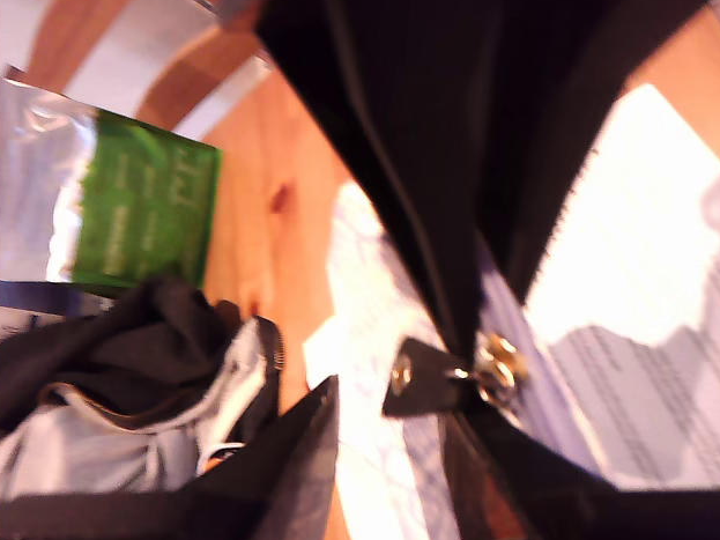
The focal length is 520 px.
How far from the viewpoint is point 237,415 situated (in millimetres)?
447

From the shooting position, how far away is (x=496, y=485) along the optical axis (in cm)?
8.4

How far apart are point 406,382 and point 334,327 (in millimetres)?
293

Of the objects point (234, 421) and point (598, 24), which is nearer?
point (598, 24)

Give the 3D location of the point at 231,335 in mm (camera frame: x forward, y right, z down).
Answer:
(470, -115, 59)

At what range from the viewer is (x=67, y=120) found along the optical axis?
486mm

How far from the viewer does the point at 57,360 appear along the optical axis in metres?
0.455

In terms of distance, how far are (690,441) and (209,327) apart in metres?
0.362

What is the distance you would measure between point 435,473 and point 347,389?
9.2 centimetres

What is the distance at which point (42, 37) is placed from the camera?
23.51 inches

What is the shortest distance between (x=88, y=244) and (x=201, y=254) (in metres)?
0.112

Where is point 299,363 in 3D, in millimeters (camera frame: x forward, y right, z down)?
(428, -49, 77)

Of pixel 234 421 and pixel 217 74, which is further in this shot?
pixel 217 74

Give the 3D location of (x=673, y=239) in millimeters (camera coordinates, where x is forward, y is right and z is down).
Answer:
(260, 156, -15)

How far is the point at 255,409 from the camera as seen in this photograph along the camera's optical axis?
0.429m

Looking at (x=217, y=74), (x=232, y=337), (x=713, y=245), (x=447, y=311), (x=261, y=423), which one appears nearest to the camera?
(x=447, y=311)

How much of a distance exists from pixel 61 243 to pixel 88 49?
10.78 inches

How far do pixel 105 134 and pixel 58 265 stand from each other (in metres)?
0.130

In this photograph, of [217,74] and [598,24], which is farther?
[217,74]

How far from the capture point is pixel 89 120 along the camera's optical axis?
49.4 cm

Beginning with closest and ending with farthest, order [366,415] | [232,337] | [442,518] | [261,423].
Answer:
[442,518], [366,415], [261,423], [232,337]

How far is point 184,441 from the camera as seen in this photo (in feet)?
1.503

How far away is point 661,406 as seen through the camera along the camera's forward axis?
0.809 feet
